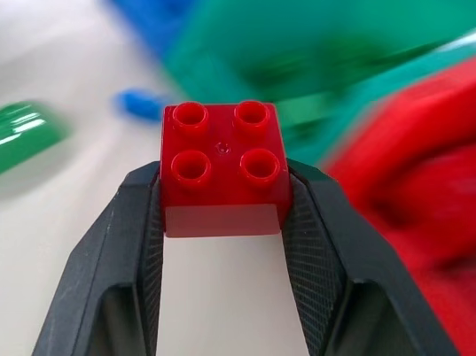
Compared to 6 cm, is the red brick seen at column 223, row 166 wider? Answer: no
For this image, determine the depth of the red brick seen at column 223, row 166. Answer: 9 cm
